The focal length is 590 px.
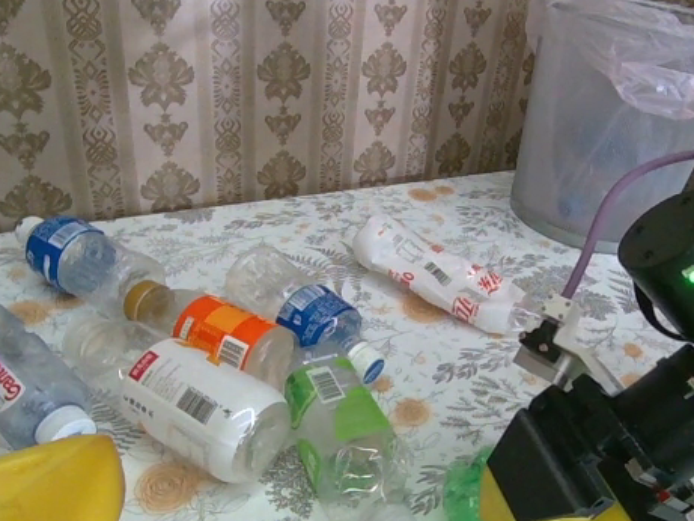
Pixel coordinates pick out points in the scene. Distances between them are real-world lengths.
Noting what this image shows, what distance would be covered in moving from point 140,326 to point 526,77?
684 millimetres

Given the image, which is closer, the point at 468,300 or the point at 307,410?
the point at 307,410

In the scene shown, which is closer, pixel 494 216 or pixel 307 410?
pixel 307 410

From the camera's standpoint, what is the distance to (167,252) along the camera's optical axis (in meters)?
0.647

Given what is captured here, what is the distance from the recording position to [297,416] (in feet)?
1.349

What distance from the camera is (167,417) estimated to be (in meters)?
0.394

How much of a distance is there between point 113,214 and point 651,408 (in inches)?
24.13

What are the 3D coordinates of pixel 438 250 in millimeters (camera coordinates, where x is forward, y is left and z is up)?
(622, -99, 11)

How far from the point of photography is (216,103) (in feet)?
2.279

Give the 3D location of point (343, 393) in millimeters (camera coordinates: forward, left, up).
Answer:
(410, 1, -92)

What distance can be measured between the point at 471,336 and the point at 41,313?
39.4 cm

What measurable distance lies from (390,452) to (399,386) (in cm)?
12.2

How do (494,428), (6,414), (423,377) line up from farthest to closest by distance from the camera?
1. (423,377)
2. (494,428)
3. (6,414)

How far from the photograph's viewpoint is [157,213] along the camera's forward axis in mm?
733

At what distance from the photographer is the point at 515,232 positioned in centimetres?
75.3

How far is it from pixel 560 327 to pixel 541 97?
16.99 inches

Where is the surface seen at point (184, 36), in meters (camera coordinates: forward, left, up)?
(0.641, 0.174, 0.241)

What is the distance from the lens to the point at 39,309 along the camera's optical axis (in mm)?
553

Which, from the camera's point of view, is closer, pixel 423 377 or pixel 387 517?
pixel 387 517

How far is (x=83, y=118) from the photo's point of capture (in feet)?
2.100

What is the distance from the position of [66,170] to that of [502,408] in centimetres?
51.7

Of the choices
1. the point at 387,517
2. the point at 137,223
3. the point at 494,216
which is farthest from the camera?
the point at 494,216

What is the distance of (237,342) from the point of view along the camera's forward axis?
1.472 ft
